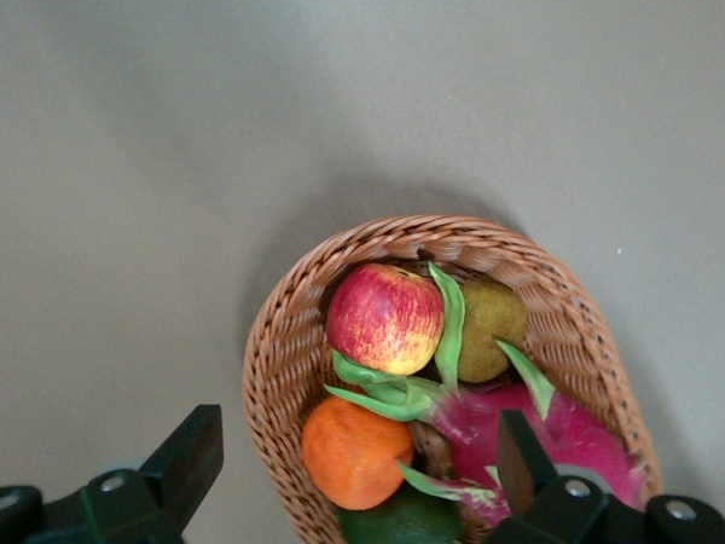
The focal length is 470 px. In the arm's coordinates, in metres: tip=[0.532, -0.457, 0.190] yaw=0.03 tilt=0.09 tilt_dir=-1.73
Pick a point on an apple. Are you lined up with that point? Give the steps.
Apple: pixel (384, 311)
Where the gripper would land: (375, 335)
Offset right in the picture: about 0.005 m
Offset up in the picture: about 0.013 m
Picture right, in the arm's axes = (cos(yaw), sin(yaw)) = (cos(0.03), sin(0.03)) = (1.000, 0.030)
Picture up, in the arm's axes = (-sin(yaw), cos(yaw)) = (-0.030, 1.000)
Move = offset right * picture right + offset up * picture up = 0.005 * (1.000, 0.030) + 0.013 * (-0.030, 1.000) = (0.005, 0.013) m
Target = tip + move = (0.532, -0.457) + (0.005, 0.013) = (0.537, -0.444) m
Distance to move = sqrt(0.005^2 + 0.013^2) = 0.014 m
Lined up (within 0.02 m)? 0.014 < 0.02, so yes
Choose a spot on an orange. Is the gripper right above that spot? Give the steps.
Orange: pixel (353, 446)
Where the gripper would land: (375, 335)
Offset right in the picture: about -0.017 m
Offset up in the picture: about -0.079 m
Picture right, in the arm's axes = (cos(yaw), sin(yaw)) = (cos(0.03), sin(0.03)) = (1.000, 0.030)
Picture up, in the arm's axes = (-sin(yaw), cos(yaw)) = (-0.030, 1.000)
Move = offset right * picture right + offset up * picture up = -0.017 * (1.000, 0.030) + (-0.079) * (-0.030, 1.000) = (-0.015, -0.080) m
Target = tip + move = (0.532, -0.457) + (-0.015, -0.080) = (0.517, -0.537) m
Distance to move = sqrt((-0.015)^2 + (-0.080)^2) = 0.081 m
Lined up (within 0.02 m)? 0.081 >= 0.02, so no
